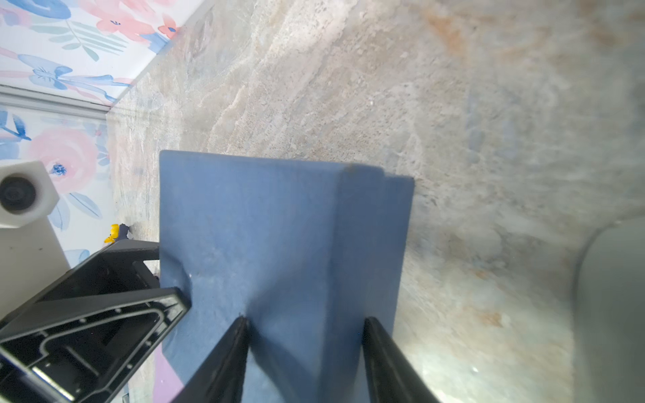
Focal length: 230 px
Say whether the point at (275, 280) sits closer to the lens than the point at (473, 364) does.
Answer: Yep
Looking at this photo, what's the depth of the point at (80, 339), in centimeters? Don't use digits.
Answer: Thirteen centimetres
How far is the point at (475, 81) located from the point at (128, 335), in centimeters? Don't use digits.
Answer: Twenty-four centimetres
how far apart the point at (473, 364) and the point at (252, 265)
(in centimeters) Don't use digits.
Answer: Eleven centimetres
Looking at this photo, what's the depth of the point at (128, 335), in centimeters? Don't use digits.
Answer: Fifteen centimetres
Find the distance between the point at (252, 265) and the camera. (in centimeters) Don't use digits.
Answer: Nine centimetres
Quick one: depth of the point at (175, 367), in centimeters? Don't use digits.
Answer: Fifteen centimetres
